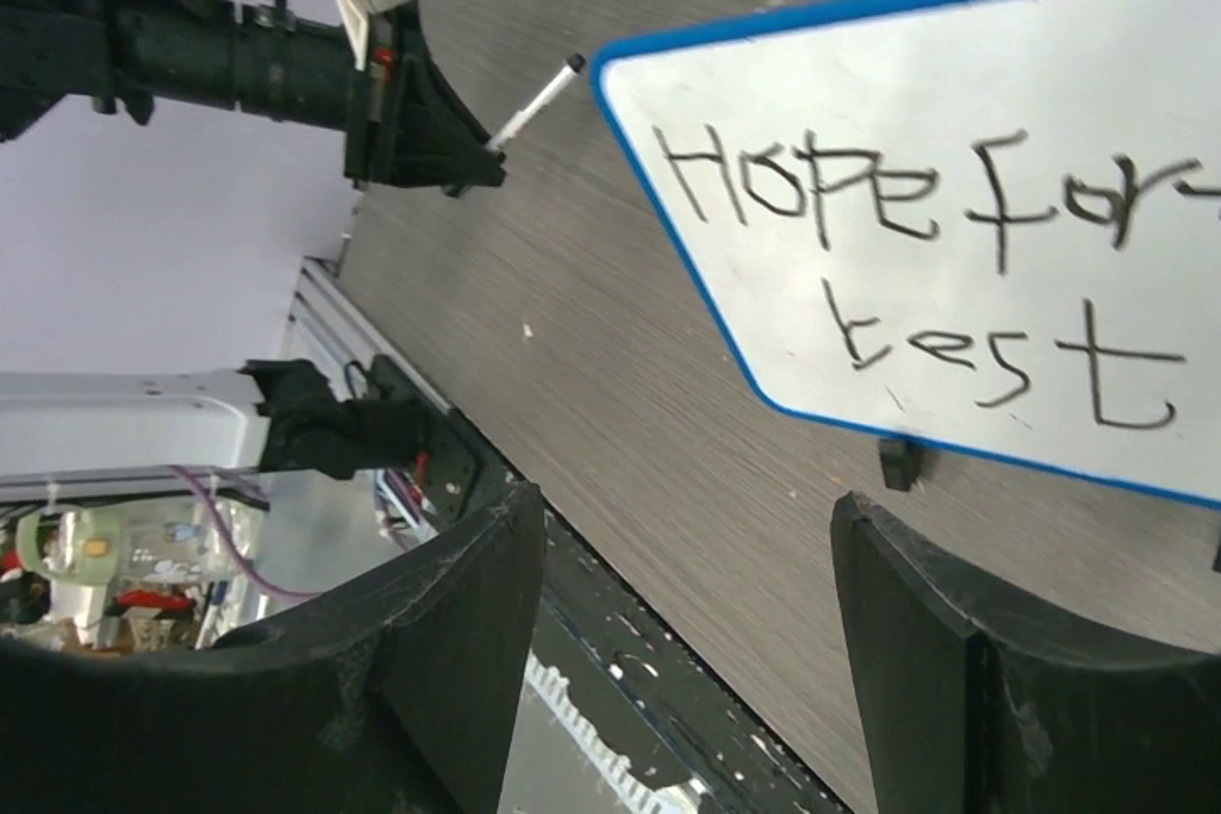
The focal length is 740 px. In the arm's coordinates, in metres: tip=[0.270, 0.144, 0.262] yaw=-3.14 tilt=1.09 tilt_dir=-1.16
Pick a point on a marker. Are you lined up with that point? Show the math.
Marker: at (512, 128)
Going straight down, the gripper lands at: (1015, 484)
Gap right in the image ≈ -0.289 m
Gap up in the image ≈ 0.233 m
Image right, in the arm's axes = (cos(yaw), sin(yaw)) = (cos(-3.14), sin(-3.14)) = (-1.000, -0.002)
Image up, in the arm's axes = (-sin(yaw), cos(yaw)) = (0.002, -1.000)
Move = gap right × image right + gap up × image up = -0.289 × (-1.000, -0.002) + 0.233 × (0.002, -1.000) = (0.289, -0.232) m
New position = tip + move = (0.270, 0.144) + (0.289, -0.232) = (0.559, -0.088) m
Distance to move = √(0.289² + (-0.232)²) = 0.371 m
Lined up (within 0.02 m)? 0.371 ≥ 0.02, so no
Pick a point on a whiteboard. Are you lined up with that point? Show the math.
Whiteboard: at (1047, 219)
Going straight down, the gripper lands at: (1015, 484)
Gap right in the image ≈ 0.046 m
Gap up in the image ≈ 0.082 m
Image right, in the arm's axes = (cos(yaw), sin(yaw)) = (cos(-3.14), sin(-3.14)) = (-1.000, -0.002)
Image up, in the arm's axes = (-sin(yaw), cos(yaw)) = (0.002, -1.000)
Move = gap right × image right + gap up × image up = 0.046 × (-1.000, -0.002) + 0.082 × (0.002, -1.000) = (-0.046, -0.082) m
New position = tip + move = (0.270, 0.144) + (-0.046, -0.082) = (0.224, 0.062) m
Distance to move = √((-0.046)² + (-0.082)²) = 0.094 m
Lined up (within 0.02 m)? 0.094 ≥ 0.02, so no
